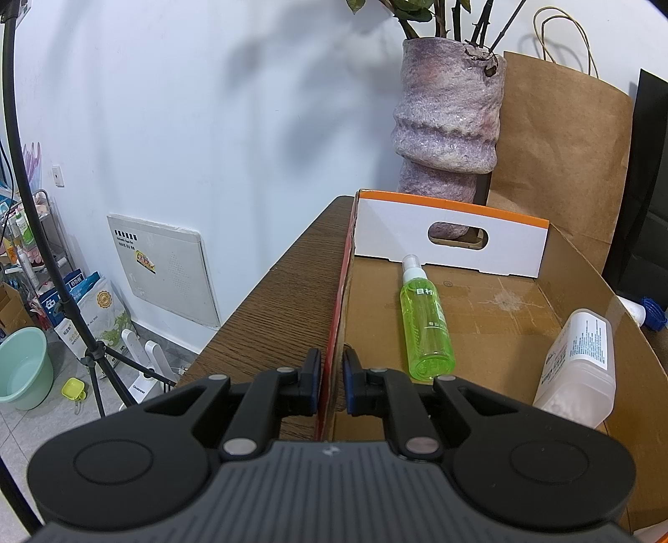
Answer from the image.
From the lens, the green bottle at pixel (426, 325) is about 210 mm away.
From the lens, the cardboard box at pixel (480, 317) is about 262 mm away.
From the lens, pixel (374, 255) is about 322 mm away.
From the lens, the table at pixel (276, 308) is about 263 mm away.
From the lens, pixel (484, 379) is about 207 mm away.
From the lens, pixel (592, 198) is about 294 mm away.
